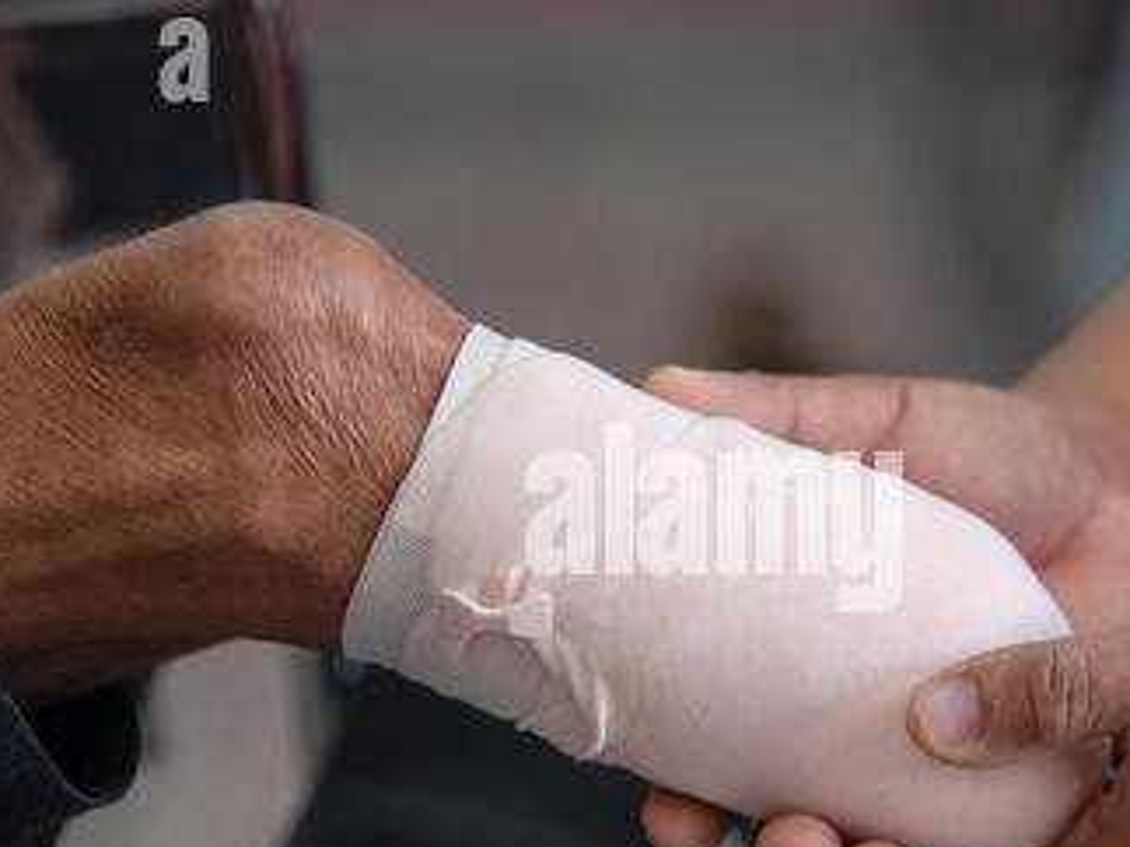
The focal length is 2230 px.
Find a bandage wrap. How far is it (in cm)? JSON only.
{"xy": [708, 631], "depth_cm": 52.5}
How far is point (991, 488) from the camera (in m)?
0.643
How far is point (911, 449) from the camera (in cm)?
63.3
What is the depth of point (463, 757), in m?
0.700
